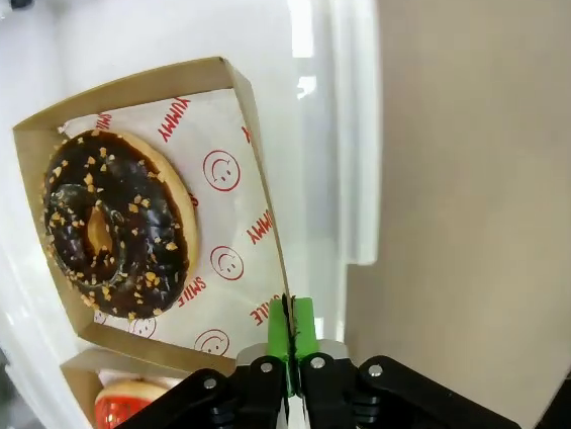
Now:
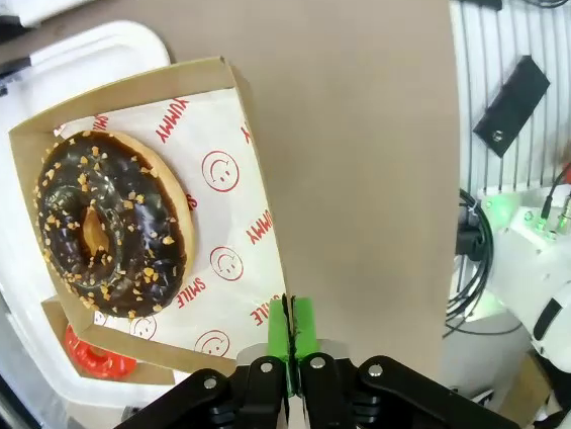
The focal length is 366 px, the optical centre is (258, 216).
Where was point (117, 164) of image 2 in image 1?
moved
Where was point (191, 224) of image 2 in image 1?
moved
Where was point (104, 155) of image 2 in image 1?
moved
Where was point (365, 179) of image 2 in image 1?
[562, 217]
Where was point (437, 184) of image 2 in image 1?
out of view
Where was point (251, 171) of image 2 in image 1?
moved
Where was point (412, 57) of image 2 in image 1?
out of view
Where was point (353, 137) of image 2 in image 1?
[563, 160]
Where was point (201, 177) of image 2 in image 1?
moved
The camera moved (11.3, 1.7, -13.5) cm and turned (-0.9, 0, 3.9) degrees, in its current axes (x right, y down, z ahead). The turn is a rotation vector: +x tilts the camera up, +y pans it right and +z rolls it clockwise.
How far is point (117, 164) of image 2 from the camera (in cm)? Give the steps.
Match in image 1: it moved, so can't triangulate
Depth ≈ 13.9 cm
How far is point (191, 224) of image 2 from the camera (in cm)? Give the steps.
Match in image 1: it moved, so can't triangulate
Depth ≈ 15.6 cm
